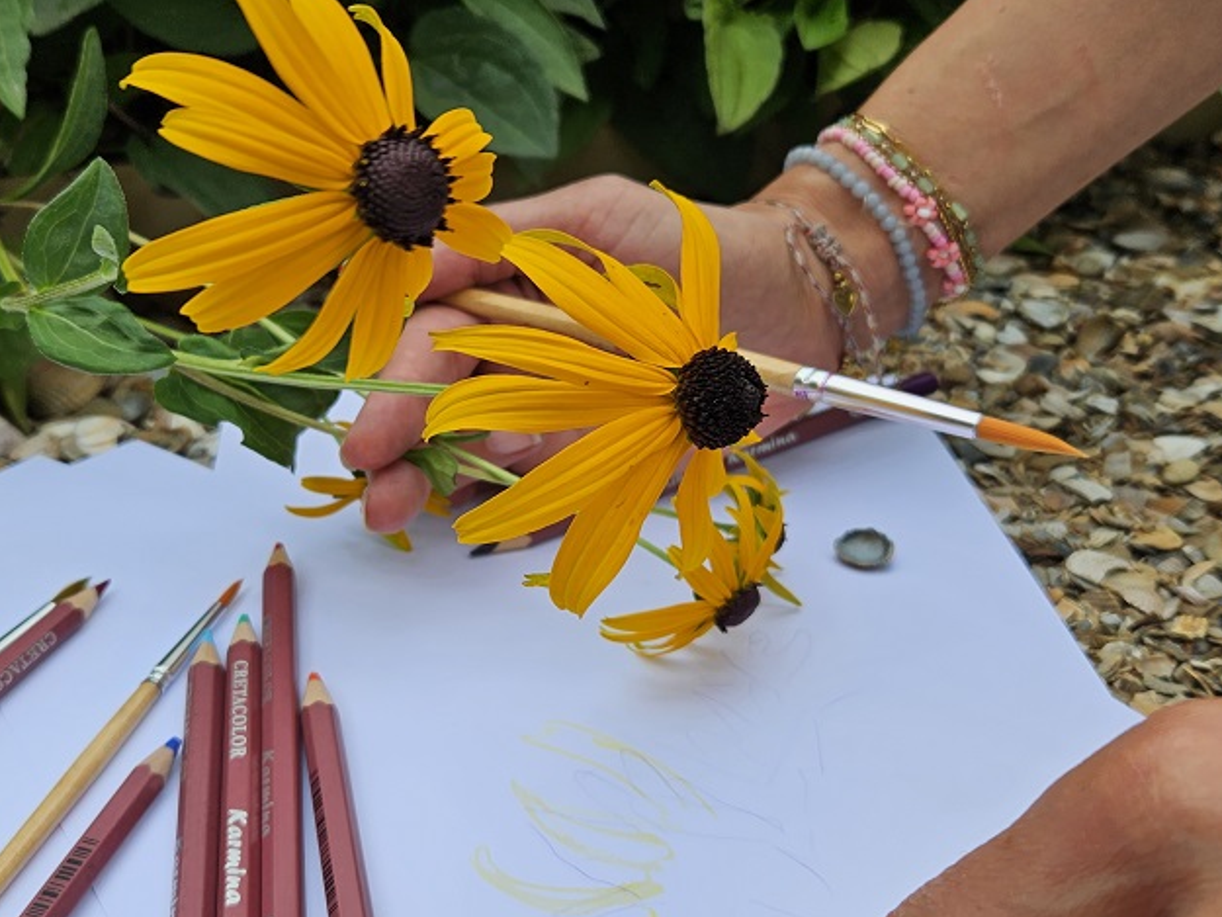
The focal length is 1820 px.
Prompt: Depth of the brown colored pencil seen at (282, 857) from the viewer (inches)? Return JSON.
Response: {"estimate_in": 14.9}

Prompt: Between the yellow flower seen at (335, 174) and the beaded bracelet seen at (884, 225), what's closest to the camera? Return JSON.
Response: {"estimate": "yellow flower"}

